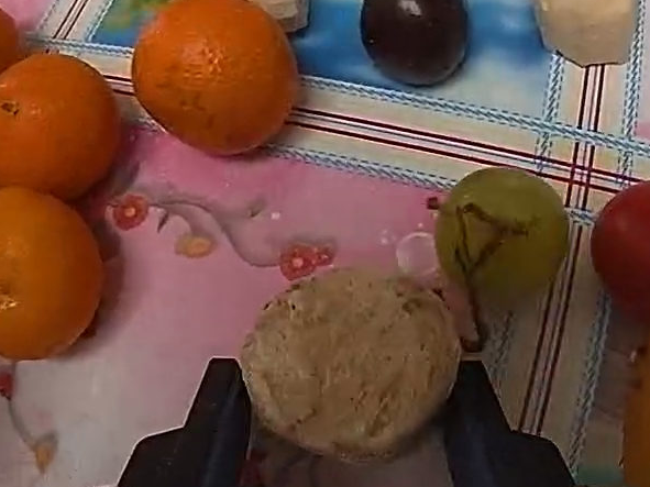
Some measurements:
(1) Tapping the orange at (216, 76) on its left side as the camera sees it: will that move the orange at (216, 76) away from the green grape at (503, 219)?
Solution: No.
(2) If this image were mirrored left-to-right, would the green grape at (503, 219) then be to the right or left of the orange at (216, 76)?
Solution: Left.
